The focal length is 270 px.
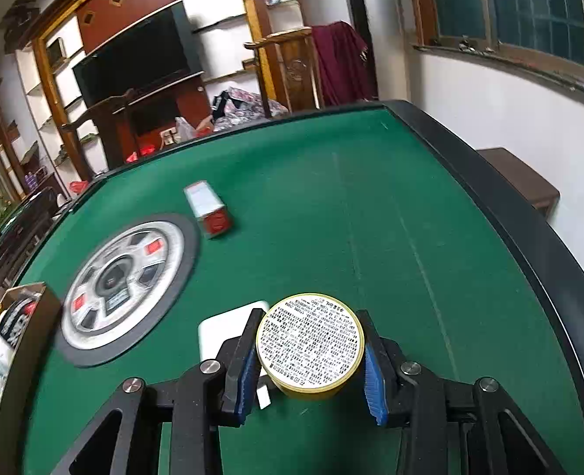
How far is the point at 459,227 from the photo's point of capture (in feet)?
0.655

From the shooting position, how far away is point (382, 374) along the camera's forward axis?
73 mm

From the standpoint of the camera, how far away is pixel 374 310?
16.5cm

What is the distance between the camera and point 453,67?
1061mm

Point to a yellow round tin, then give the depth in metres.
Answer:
[310, 344], 0.091 metres

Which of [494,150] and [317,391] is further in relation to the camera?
[494,150]

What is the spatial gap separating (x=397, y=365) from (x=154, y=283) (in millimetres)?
229

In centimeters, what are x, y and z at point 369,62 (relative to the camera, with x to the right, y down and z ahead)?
(48.8, -115.2, 144.0)

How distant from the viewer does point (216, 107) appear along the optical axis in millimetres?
1722

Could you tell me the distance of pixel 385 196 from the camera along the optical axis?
0.256 metres

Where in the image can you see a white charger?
[224,331]

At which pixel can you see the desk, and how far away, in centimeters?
[399,207], 23.9 centimeters

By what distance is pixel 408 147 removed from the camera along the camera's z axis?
33.1 cm

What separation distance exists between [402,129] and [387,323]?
1.143 feet

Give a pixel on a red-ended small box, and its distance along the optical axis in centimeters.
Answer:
(208,208), 26.5 centimeters

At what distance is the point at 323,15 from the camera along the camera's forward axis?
4.594 feet

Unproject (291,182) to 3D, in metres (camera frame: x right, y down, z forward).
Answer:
(-0.001, -0.066, 0.318)

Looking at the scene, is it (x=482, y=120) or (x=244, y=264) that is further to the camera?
(x=482, y=120)

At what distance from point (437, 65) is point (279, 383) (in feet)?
5.908

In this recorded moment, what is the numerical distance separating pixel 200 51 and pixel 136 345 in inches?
87.99

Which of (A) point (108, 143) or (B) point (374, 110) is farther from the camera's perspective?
(A) point (108, 143)
